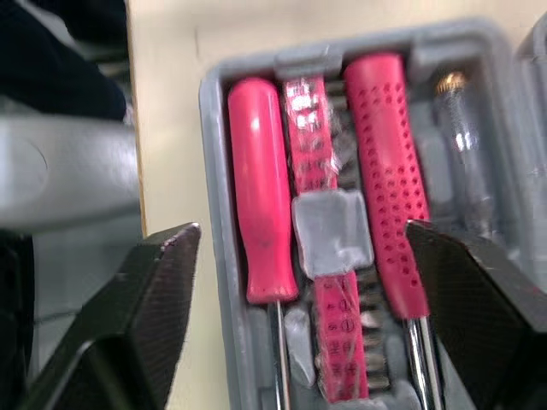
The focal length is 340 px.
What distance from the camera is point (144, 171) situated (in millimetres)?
153

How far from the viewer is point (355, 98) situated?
134 mm

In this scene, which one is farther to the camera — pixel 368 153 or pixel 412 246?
pixel 368 153

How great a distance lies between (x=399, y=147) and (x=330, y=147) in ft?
0.086

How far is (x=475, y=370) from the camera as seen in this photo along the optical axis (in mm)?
69

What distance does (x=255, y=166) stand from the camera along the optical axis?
0.417 feet

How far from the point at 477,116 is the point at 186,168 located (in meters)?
0.121

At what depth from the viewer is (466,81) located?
0.129 meters

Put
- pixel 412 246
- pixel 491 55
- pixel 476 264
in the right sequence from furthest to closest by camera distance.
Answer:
pixel 491 55
pixel 412 246
pixel 476 264

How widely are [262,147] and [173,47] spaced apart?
0.073 meters

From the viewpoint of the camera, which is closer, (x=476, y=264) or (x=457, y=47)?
(x=476, y=264)

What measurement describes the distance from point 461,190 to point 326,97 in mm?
64

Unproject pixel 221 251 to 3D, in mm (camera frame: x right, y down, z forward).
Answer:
(-21, 18, 133)

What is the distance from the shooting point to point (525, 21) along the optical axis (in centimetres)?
13.7

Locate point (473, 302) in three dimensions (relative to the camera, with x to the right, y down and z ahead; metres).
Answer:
(0.041, 0.020, 0.068)

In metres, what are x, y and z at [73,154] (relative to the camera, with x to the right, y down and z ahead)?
(-0.166, -0.043, 0.275)

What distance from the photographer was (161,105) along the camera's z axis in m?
0.154

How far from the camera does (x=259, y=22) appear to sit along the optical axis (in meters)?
0.152

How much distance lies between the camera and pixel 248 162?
0.419ft

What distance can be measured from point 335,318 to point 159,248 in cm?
7.7

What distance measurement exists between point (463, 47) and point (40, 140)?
29.6cm

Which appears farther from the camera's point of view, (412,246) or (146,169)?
(146,169)

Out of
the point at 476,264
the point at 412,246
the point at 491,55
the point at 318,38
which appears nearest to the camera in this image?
the point at 476,264
